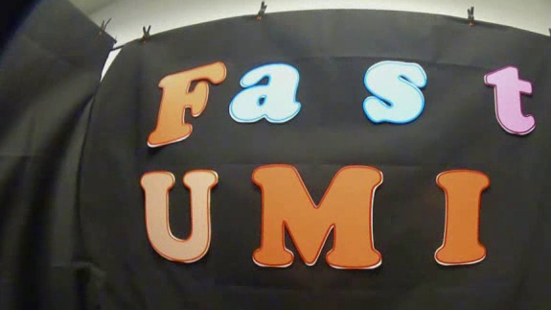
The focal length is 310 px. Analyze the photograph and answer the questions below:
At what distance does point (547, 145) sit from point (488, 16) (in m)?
1.029

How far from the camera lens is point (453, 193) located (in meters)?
0.846

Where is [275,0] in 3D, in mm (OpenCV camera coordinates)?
(-114, -1008, 1629)

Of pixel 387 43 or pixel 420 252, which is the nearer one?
pixel 420 252

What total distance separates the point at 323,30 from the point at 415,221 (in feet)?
3.118

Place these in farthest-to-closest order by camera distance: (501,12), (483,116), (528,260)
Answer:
(501,12), (483,116), (528,260)

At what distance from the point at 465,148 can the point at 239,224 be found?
30.89 inches

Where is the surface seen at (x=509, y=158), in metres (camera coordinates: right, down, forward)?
(0.780, -0.015, 0.856)

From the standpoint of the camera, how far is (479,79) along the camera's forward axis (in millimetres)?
999

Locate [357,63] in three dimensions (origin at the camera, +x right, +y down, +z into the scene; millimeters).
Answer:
(275, -397, 1119)

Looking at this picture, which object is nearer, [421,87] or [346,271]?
[346,271]

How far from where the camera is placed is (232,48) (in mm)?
1286

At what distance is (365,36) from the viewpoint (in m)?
1.178

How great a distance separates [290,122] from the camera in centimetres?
105.8

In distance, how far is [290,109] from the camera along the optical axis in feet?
3.549

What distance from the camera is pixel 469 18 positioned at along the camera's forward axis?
3.781ft

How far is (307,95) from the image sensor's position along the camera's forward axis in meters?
1.094

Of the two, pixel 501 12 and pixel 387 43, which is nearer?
pixel 387 43

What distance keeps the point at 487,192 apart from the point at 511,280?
1.171 feet

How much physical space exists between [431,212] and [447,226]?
72 mm

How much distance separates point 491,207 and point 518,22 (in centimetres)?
141.2

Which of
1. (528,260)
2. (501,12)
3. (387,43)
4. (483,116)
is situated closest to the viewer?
(528,260)

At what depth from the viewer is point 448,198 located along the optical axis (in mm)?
844
